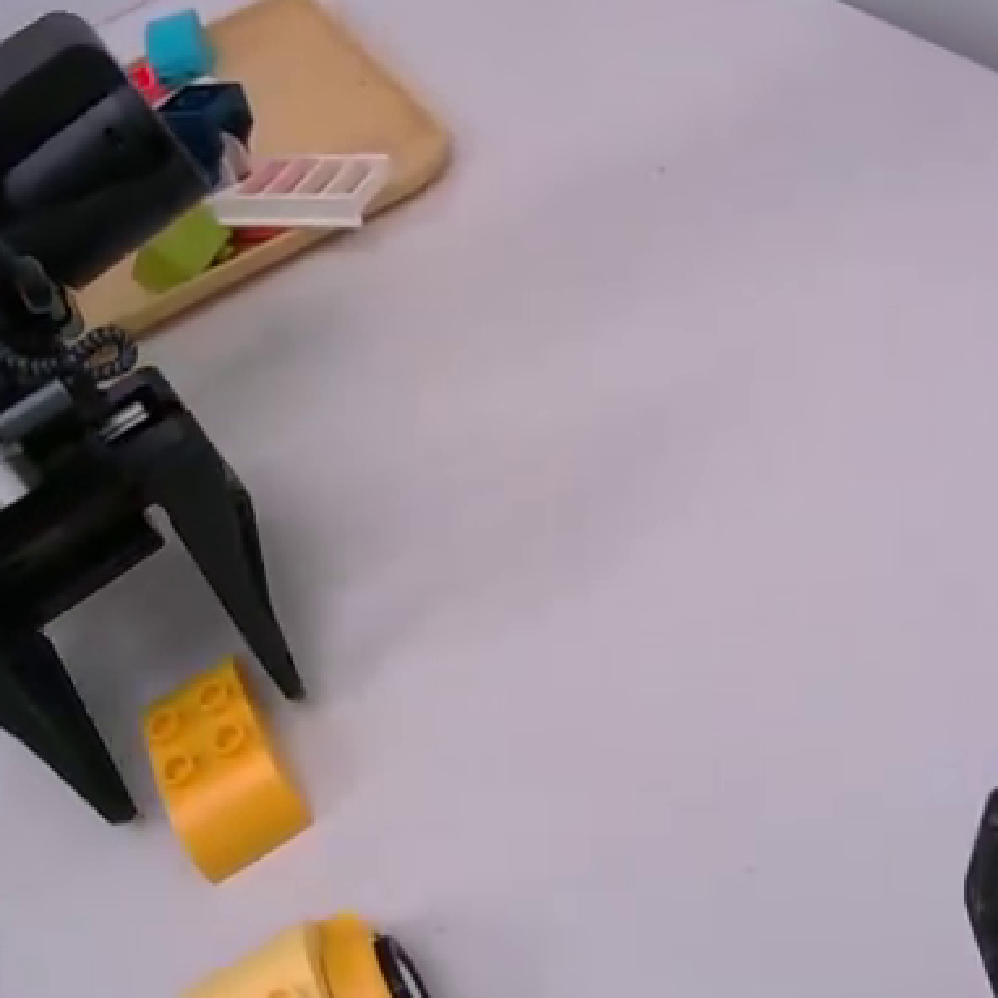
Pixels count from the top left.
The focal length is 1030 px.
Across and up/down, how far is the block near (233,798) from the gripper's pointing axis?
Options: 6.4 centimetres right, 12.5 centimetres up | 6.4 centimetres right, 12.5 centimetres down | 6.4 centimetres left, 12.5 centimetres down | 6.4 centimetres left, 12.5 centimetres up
6.4 centimetres left, 12.5 centimetres down

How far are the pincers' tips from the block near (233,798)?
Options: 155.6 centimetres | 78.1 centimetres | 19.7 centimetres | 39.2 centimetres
19.7 centimetres

